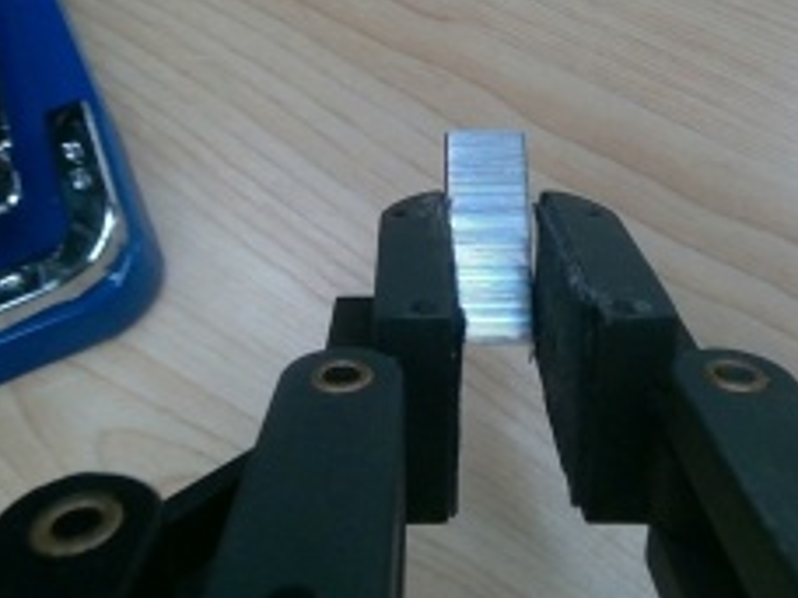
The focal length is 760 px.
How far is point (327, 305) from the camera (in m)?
0.15
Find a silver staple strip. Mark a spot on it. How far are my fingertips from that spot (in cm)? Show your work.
Where the fingertips would meet: at (492, 264), depth ≈ 11.2 cm
Silver staple strip: at (481, 155), depth ≈ 9.7 cm
Ahead = object depth − fingertip depth = 9.7 − 11.2 = -1.5 cm
Right of the fingertips ≈ -0.3 cm
Down from the fingertips ≈ -1.5 cm
Total distance = √(ahead² + right² + down²) = √((-1.5)² + (-0.3)² + (-1.5)²) = 2.1 cm
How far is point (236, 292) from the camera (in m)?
0.16
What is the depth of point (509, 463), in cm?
13.6
